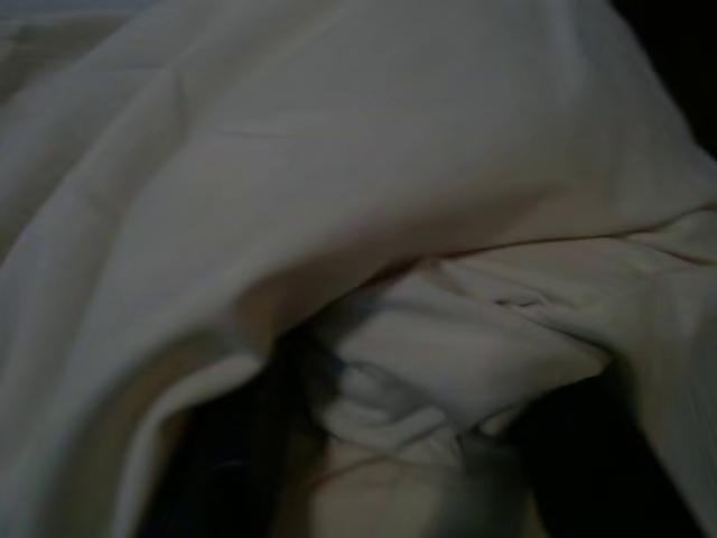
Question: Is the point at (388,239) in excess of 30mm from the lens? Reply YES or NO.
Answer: YES

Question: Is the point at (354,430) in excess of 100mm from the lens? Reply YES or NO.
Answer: NO

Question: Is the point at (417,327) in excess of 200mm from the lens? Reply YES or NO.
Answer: NO

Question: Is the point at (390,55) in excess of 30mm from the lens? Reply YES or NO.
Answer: YES

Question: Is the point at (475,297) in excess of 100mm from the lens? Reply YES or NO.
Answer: NO

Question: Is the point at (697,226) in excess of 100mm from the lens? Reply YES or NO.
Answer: NO

